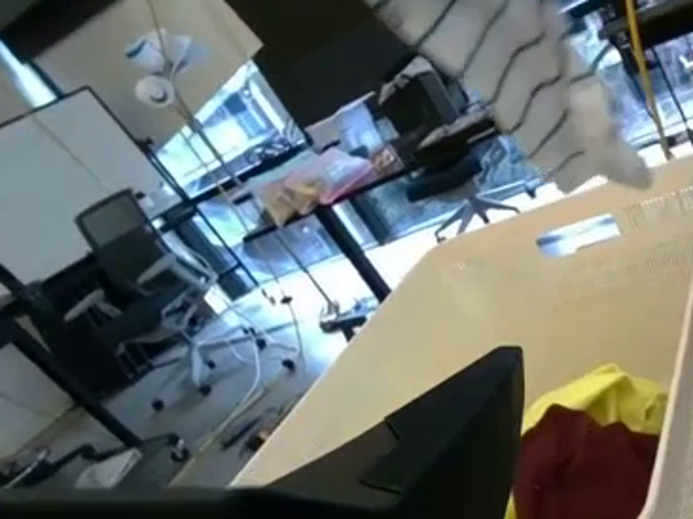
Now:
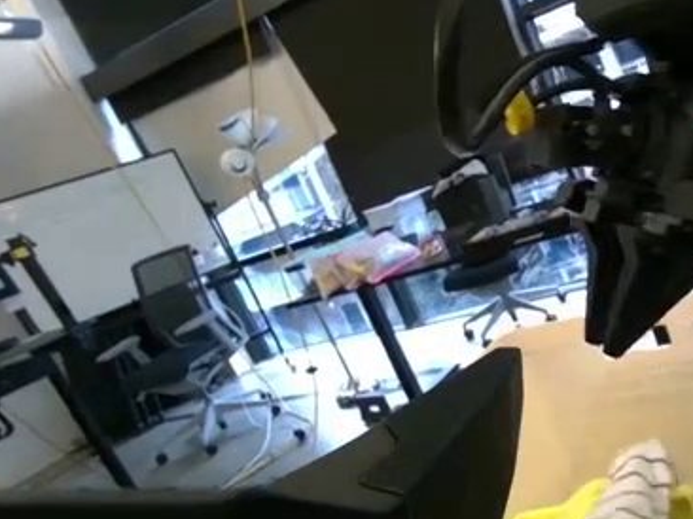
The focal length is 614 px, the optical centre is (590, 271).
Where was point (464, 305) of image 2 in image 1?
[433, 214]
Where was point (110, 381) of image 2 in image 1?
[86, 337]
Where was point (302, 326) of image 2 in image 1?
[268, 257]
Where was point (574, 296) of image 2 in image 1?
[544, 190]
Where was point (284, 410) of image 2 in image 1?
[270, 342]
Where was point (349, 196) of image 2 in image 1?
[292, 114]
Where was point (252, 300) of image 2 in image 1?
[214, 236]
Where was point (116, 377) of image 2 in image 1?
[92, 332]
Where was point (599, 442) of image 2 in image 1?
[557, 349]
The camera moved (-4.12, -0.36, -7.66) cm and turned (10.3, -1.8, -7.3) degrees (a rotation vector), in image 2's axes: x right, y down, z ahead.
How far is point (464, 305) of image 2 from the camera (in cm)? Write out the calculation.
In image 1: (433, 214)
Lens distortion: small
With the camera's turn undone = (433, 214) rotated by (-10.3, 1.8, 7.3) degrees = (455, 306)
Parallax in x = 455 - 464 = -9 px, too small to triangulate
Depth ≈ 381.8 cm
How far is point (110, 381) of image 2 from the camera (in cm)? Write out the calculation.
In image 1: (86, 337)
Lens distortion: too large to triangulate
Depth ≈ 364.3 cm
